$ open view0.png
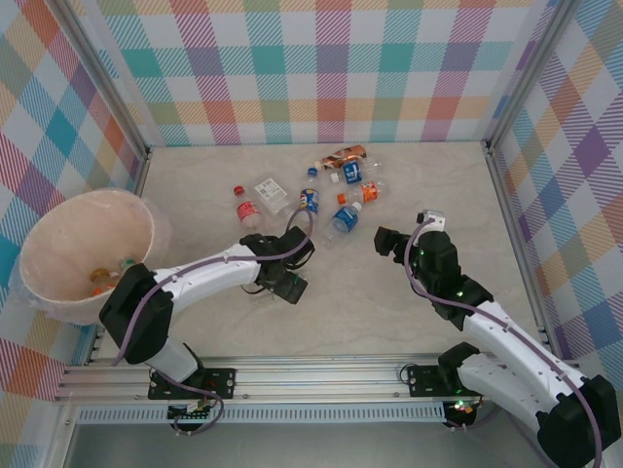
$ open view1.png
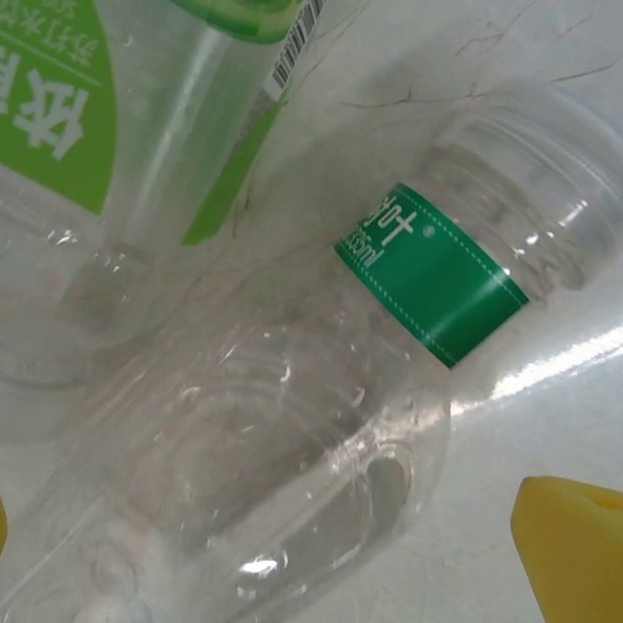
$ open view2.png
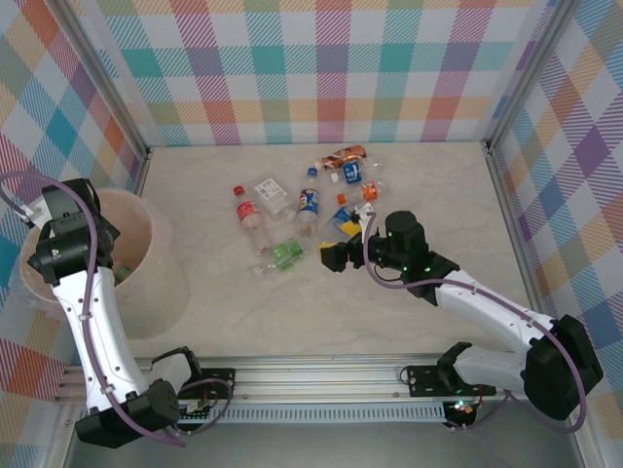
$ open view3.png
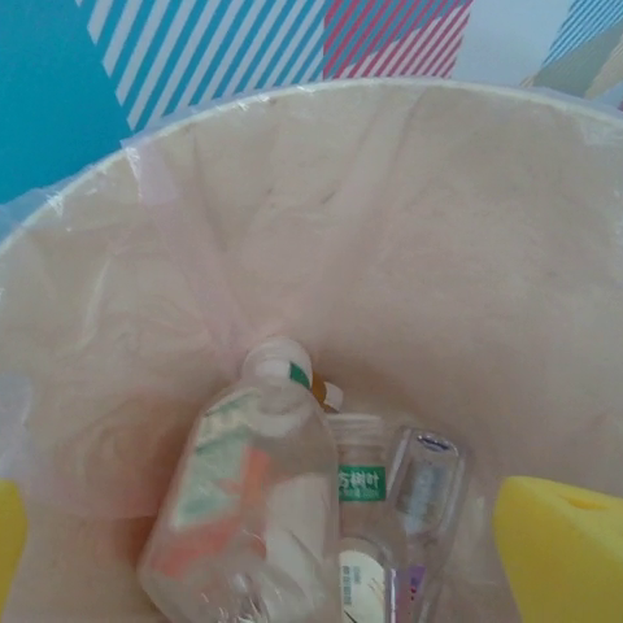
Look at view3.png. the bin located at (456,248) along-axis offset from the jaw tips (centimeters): 13.1
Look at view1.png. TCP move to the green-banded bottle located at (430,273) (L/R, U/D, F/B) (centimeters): 3.0 to the right, 4.0 up, 1.5 forward
